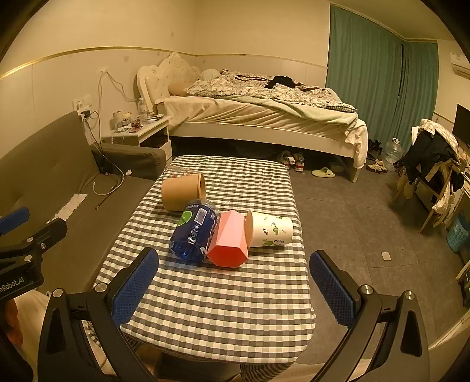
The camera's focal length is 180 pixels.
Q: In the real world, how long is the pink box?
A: I make the pink box about 4.1in.
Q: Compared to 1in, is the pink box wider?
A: Yes.
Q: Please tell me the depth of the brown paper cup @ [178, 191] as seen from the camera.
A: It's 14.4in away.
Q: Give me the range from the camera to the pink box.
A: About 11.0in from the camera.
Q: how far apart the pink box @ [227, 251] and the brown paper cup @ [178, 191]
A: Roughly 6.6in.
